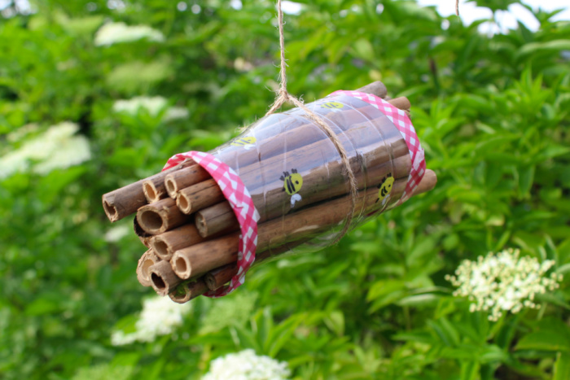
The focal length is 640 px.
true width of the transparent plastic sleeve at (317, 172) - 9cm.
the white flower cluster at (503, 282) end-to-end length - 12cm.
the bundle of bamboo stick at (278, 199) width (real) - 8cm.
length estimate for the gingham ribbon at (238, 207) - 8cm.
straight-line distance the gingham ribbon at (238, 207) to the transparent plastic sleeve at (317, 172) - 7cm.
